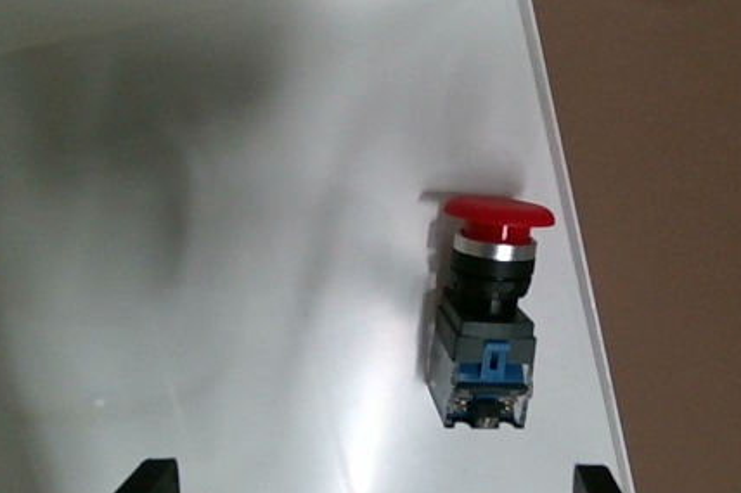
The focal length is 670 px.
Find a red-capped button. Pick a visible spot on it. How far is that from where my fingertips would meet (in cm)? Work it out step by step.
Where the fingertips would meet: pixel (382, 480), depth ≈ 16.4 cm
Red-capped button: pixel (501, 220), depth ≈ 22.4 cm
Ahead = object depth - fingertip depth = 22.4 - 16.4 = 6.0 cm
Right of the fingertips ≈ 3.6 cm
Down from the fingertips ≈ -6.5 cm
Straight-line distance = sqrt(ahead^2 + right^2 + down^2) = sqrt(6.0^2 + 3.6^2 + (-6.5)^2) = 9.6 cm
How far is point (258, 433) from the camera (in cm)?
25.7
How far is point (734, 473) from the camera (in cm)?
44.8
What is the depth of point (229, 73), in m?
0.240
